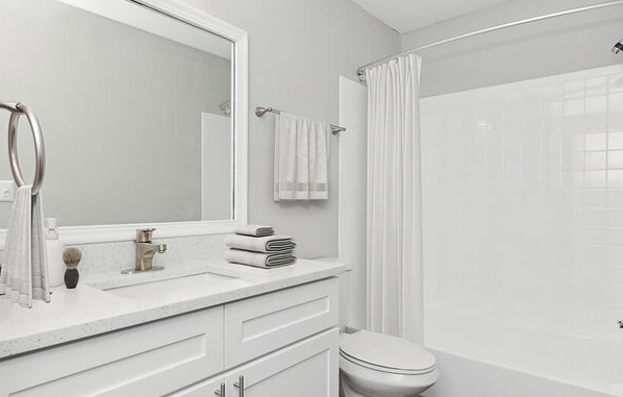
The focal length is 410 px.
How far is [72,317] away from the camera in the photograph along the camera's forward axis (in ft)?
2.82

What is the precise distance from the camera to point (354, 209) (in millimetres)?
2671

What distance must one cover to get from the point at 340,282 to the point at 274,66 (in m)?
1.15

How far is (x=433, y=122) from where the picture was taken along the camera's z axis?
3048mm

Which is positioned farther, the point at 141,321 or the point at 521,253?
the point at 521,253

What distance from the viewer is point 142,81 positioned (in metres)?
1.60

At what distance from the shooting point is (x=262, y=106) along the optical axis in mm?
2013

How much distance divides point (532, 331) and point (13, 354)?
2.69 meters

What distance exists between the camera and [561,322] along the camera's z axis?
249cm

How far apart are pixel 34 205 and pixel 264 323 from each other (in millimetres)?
700

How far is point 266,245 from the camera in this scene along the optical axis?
1.49m

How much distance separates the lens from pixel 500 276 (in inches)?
107

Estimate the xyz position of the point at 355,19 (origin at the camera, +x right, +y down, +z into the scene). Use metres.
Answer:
(0.29, -1.17, 2.69)

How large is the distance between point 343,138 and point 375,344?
125 centimetres

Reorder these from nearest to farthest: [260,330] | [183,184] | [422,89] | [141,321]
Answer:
[141,321] → [260,330] → [183,184] → [422,89]

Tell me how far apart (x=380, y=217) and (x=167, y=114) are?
4.56 feet

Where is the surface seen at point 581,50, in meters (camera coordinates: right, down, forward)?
(1.63, -0.89, 2.45)

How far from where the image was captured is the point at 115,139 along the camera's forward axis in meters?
1.51

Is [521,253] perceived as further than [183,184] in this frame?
Yes

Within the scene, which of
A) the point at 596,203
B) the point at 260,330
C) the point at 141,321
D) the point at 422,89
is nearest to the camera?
the point at 141,321

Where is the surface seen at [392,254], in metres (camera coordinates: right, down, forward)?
(0.49, 0.34, 2.46)

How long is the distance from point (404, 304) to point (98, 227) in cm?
166

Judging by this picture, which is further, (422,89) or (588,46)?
(422,89)
